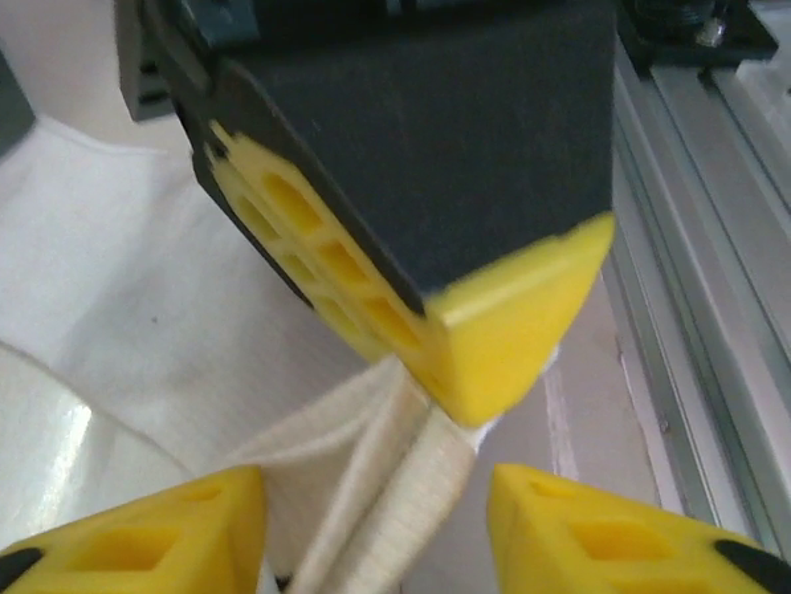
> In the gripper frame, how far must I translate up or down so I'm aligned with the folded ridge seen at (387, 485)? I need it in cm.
up 0.9 centimeters
